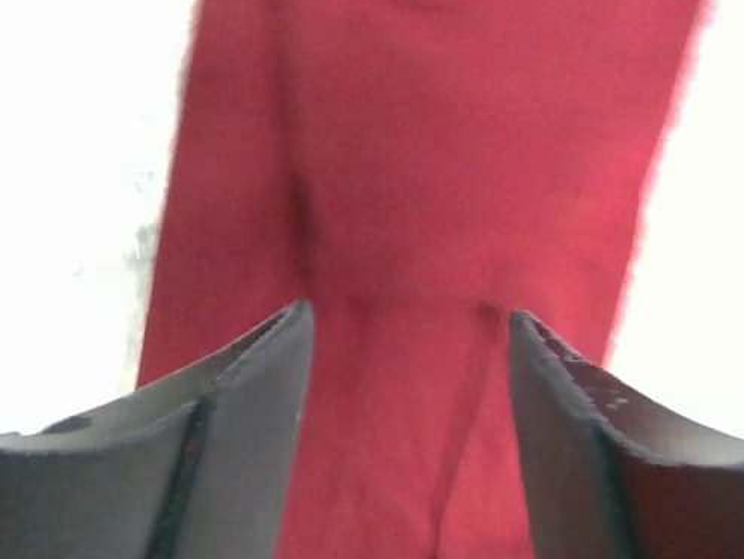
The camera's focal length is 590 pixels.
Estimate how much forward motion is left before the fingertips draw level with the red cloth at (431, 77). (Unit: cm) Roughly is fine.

around 11 cm

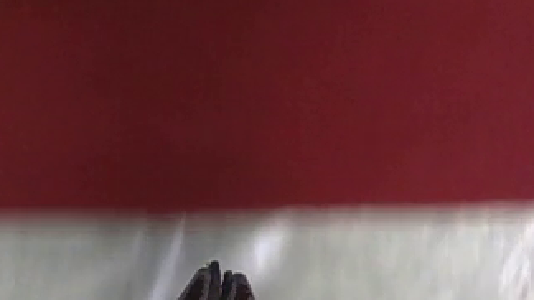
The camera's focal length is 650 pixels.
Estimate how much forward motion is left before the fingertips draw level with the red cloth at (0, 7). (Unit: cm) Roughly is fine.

around 5 cm

